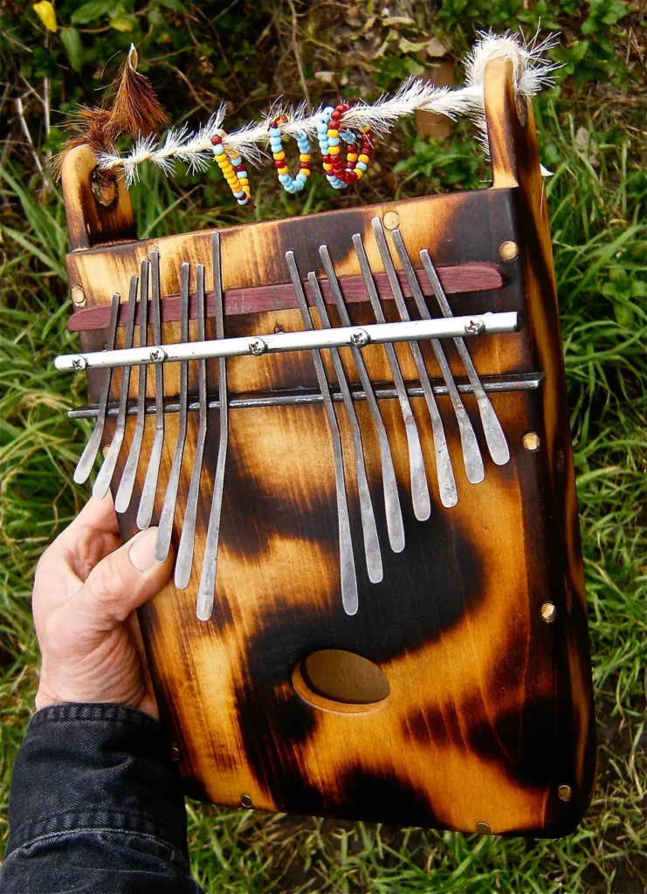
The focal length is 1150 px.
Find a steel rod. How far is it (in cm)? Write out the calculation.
Position in the image: (293, 340)
Edges: (53, 361), (519, 322)
Span in pixels = √((519 − 53)² + (361 − 322)²) = 468 px
True span ≈ 18.7 cm
Distance = focal length × true span / span in pixels = 1150 × 18.7 / 468 = 46.0 cm
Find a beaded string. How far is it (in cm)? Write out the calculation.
Position in the image: (333, 149)
Edges: (331, 106), (349, 184)
Span in pixels = √((349 − 331)² + (184 − 106)²) = 80 px
True span ≈ 3.5 cm
Distance = focal length × true span / span in pixels = 1150 × 3.5 / 80 = 50.3 cm
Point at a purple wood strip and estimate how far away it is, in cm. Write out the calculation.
Position in the image: (285, 297)
Edges: (67, 326), (499, 275)
Span in pixels = √((499 − 67)² + (326 − 275)²) = 435 px
True span ≈ 17.8 cm
Distance = focal length × true span / span in pixels = 1150 × 17.8 / 435 = 47.1 cm
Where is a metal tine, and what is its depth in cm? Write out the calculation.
Position in the image: (223, 455)
Edges: (206, 619), (217, 232)
Span in pixels = √((217 − 206)² + (619 − 232)²) = 387 px
True span ≈ 16.1 cm
Distance = focal length × true span / span in pixels = 1150 × 16.1 / 387 = 47.8 cm
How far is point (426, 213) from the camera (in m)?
0.45
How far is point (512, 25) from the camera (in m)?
0.63
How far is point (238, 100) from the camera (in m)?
0.69
